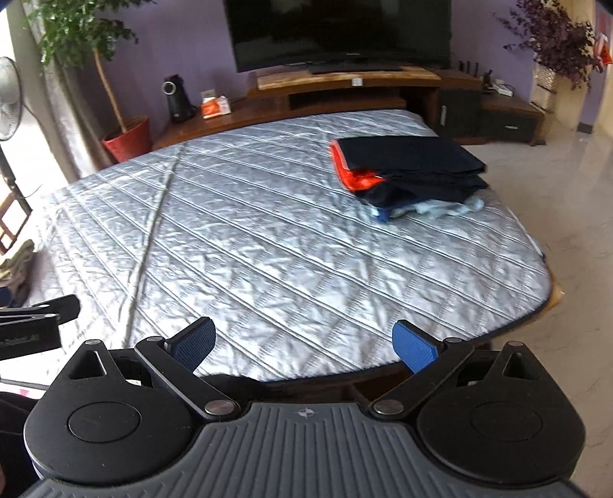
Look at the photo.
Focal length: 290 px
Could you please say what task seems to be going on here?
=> The robot seems to be folding and stacking clothes on a covered table.
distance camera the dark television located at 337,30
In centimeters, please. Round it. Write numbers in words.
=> Ninety-one centimetres.
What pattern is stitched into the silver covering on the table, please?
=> A diamond quilted pattern
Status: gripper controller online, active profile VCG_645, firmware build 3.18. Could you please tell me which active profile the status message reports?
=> The active profile is VCG_645.
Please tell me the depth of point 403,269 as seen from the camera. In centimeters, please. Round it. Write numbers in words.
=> Thirty-four centimetres.
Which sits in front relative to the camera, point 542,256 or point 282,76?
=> Point 542,256.
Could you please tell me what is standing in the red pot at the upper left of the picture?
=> A green leafy plant
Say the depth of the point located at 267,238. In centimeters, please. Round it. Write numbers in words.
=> Forty centimetres.
